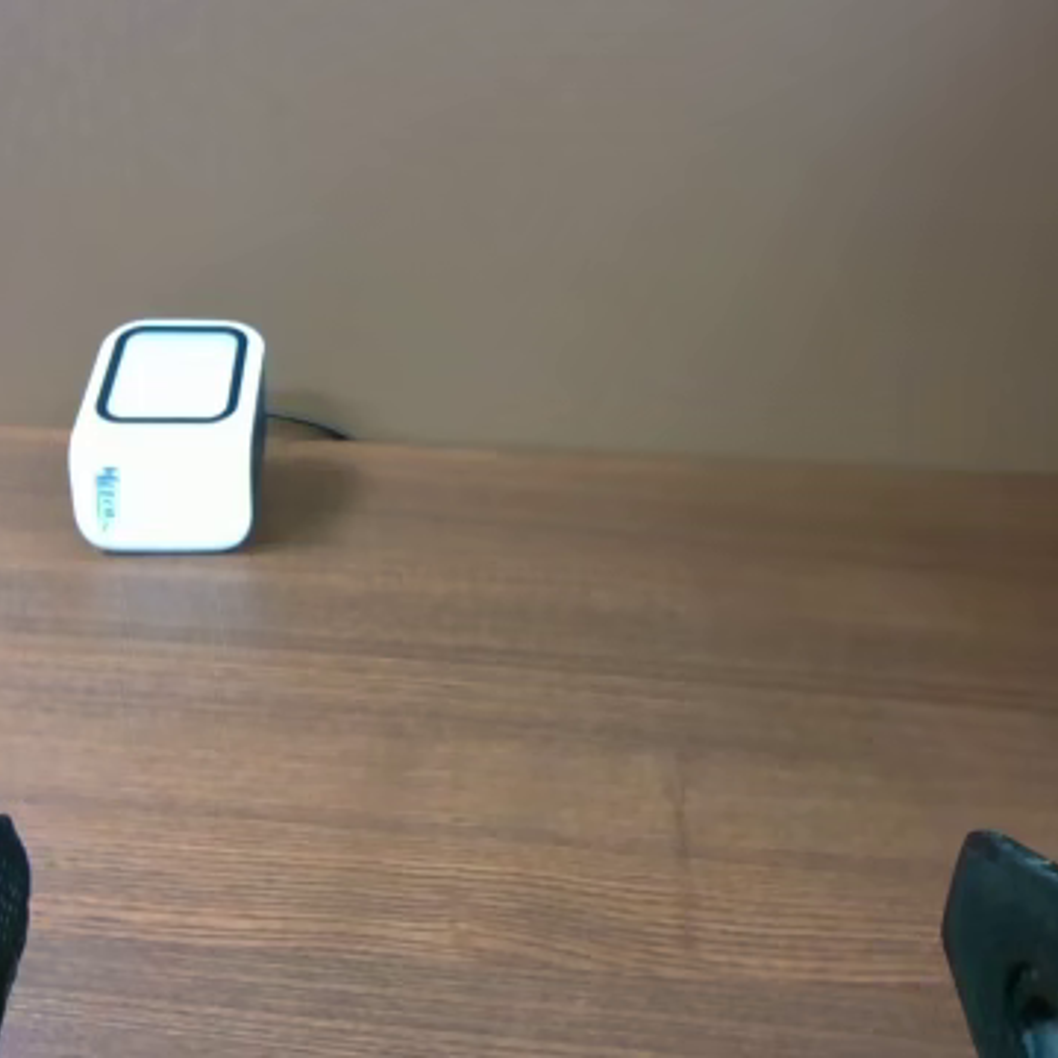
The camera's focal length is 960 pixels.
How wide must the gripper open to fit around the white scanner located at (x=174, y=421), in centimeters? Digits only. 9.4
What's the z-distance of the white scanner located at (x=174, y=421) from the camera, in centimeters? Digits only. 48.4
